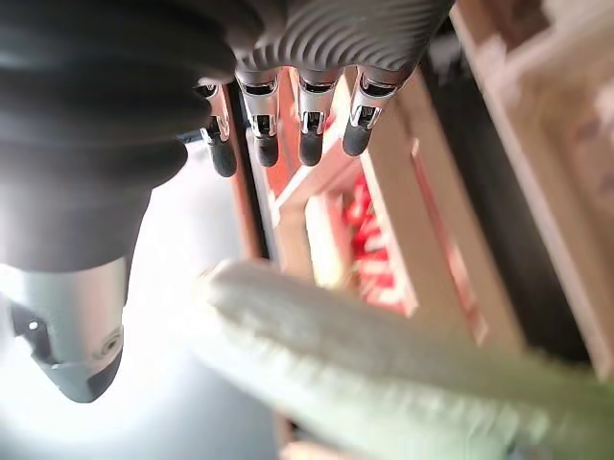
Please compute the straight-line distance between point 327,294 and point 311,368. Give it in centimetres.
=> They're about 4.8 cm apart.
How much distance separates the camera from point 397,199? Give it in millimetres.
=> It's 382 mm away.
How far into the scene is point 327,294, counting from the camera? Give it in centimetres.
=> Estimated at 19.8 cm.
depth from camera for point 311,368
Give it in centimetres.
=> Roughly 16.8 cm from the viewpoint.
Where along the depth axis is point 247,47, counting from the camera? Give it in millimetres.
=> It's roughly 67 mm from the lens.
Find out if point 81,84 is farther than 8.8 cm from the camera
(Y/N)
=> N
